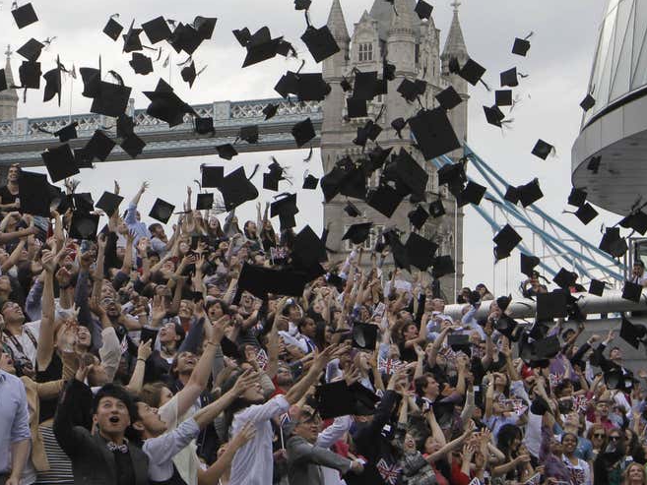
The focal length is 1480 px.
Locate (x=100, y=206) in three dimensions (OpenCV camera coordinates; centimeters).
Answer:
(-202, -34, 1336)

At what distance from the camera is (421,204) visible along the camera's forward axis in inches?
507

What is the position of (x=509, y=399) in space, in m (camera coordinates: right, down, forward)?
(1.90, 1.62, 15.45)

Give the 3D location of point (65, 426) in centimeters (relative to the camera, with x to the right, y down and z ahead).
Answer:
(-125, 89, 707)

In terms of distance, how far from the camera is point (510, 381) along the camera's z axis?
53.7 feet

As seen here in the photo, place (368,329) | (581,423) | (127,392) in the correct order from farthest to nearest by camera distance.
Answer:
(581,423)
(368,329)
(127,392)

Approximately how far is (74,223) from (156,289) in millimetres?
892

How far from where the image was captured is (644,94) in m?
30.0

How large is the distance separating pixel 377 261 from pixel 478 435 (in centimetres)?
599

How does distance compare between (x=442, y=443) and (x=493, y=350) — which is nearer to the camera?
(x=442, y=443)

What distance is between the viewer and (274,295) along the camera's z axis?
1225 centimetres

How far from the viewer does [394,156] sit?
40.8 feet

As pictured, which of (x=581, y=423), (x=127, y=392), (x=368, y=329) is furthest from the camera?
(x=581, y=423)

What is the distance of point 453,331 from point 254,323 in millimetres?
7275

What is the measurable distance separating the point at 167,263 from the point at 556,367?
7393mm

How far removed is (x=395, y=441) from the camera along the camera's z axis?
11599 millimetres

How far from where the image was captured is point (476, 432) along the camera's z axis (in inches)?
530

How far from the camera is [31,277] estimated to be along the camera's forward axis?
11805mm

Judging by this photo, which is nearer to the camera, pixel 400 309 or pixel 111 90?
pixel 111 90

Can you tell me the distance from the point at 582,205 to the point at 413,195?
5.32 m

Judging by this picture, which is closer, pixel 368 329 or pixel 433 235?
pixel 368 329

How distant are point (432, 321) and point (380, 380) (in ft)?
18.6

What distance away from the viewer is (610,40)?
3363 centimetres
